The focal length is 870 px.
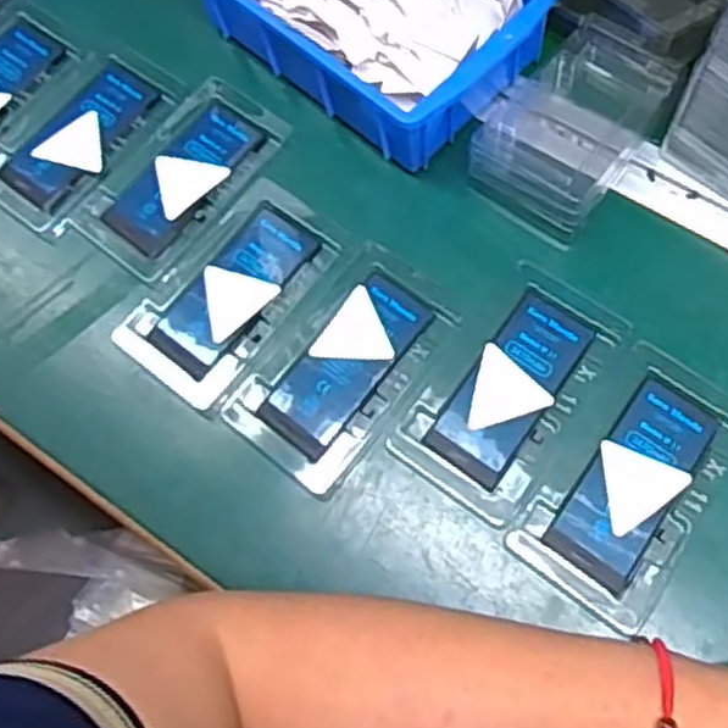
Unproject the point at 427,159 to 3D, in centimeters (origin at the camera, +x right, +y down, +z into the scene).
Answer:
(3.8, -12.0, 49.4)

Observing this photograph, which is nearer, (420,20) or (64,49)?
(420,20)

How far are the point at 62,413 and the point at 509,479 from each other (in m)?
0.238

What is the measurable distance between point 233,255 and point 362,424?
12.4 centimetres

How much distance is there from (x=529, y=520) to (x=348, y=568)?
0.093 metres

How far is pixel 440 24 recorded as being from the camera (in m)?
0.467

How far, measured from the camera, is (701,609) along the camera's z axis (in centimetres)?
41.3

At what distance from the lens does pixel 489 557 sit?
435mm

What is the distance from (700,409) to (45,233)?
383 millimetres

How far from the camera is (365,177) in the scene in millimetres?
511

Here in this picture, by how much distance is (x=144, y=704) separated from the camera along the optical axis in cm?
33.1

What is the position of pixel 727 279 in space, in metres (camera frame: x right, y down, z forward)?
(0.199, -0.046, 0.456)

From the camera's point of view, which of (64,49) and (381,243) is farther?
(64,49)

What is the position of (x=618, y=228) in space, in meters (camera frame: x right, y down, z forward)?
(0.143, -0.076, 0.470)

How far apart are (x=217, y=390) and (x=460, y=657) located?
188 millimetres

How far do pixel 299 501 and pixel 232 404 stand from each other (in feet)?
0.208

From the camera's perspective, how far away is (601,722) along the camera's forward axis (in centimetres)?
35.6

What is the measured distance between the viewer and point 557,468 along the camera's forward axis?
438 mm

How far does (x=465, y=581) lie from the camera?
43.5 centimetres

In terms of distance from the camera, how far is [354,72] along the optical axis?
47.5 centimetres
